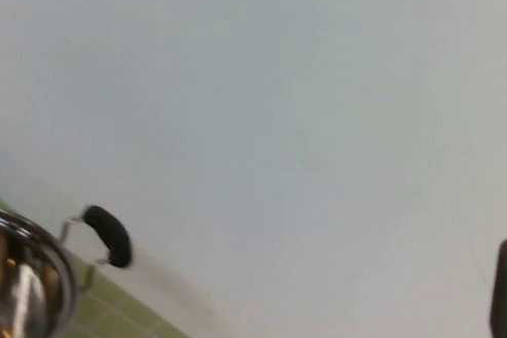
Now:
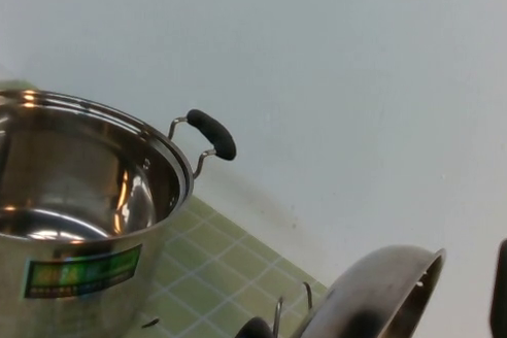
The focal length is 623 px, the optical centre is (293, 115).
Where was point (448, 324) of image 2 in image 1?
out of view
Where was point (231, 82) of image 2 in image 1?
[141, 159]
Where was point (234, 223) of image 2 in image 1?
[148, 307]
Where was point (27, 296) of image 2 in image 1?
out of view
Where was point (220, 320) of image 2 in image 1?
out of view
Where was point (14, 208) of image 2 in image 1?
out of view
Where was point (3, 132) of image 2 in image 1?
out of view
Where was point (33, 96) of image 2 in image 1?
out of view
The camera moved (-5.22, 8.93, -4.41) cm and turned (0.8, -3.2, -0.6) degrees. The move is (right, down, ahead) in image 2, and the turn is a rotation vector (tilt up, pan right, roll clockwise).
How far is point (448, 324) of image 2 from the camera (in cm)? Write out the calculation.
Match in image 1: out of view, so can't triangulate
Depth by eye ≈ 62.2 cm
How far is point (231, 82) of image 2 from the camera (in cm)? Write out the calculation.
Match in image 1: (141, 159)
Lens distortion: small
With the camera's turn undone = (141, 159) rotated by (-0.8, 3.2, 0.6) degrees = (177, 166)
Parallax in y = 166 − 82 = 84 px
Pixels from centre = 166 − 115 = 51 px
Depth = (focal length × move down − pixels from centre × move ahead) / parallax = (623 × 8.93 − 51 × (-4.41)) / 84 = (5563.39 − (-224.91)) / 84 = 5788.3 / 84 = 68.9 cm
